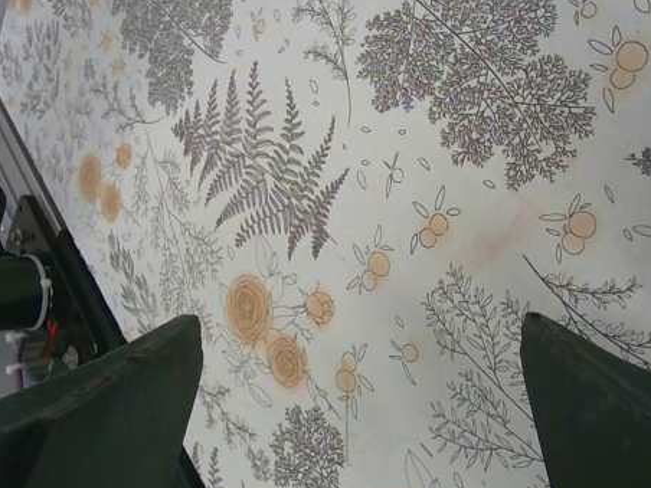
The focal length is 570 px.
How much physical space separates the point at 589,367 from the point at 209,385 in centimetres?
28.7

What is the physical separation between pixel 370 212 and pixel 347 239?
1.9 cm

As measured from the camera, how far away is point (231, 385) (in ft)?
1.108

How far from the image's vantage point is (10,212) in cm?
58.2

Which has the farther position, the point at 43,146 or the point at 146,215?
the point at 43,146

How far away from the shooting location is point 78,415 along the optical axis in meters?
0.087

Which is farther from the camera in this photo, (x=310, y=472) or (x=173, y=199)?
(x=173, y=199)

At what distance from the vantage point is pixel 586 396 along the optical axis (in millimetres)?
100

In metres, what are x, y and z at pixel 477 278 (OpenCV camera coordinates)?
(0.062, 0.014, 0.227)

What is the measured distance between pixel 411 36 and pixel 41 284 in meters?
0.377

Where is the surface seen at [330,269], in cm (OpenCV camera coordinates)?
(0.3, 1.3, 28.3)

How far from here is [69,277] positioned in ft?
1.585

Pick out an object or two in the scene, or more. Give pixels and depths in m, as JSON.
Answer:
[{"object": "countertop", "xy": [380, 192], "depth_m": 0.262}]

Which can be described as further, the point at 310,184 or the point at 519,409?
the point at 310,184

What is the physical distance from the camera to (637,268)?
0.609 ft

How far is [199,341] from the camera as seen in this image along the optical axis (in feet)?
0.487

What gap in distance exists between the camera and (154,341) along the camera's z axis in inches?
4.75

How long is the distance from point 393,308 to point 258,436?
12.3 cm
